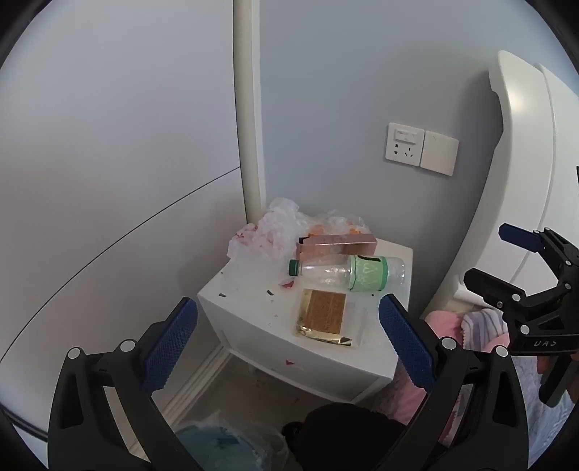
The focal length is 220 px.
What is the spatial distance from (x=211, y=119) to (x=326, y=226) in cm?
37.3

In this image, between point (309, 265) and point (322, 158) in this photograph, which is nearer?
point (309, 265)

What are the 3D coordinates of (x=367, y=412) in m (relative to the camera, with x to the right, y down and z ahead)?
(0.135, 0.293, 0.274)

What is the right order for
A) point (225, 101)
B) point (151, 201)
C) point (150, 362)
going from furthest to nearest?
point (225, 101), point (151, 201), point (150, 362)

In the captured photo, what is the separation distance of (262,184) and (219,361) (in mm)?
632

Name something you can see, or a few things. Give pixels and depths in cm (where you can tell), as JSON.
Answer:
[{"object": "white desk", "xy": [253, 319], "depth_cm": 36.0}, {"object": "gold packet", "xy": [324, 317], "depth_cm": 32.9}, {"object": "empty clear bottle", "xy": [344, 272]}]

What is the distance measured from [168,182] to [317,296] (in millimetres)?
367

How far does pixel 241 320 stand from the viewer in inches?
14.39

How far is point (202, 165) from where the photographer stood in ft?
1.558

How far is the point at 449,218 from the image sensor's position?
446mm

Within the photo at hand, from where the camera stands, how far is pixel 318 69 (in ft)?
1.340

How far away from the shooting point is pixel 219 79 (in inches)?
16.40

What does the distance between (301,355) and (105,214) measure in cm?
42.1

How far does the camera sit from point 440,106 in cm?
33.0

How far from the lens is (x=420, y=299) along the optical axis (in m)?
0.612

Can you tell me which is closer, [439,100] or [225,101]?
[439,100]

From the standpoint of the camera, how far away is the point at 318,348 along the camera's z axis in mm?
311

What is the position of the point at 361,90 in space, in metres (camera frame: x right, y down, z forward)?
(0.165, -0.332, 0.397)
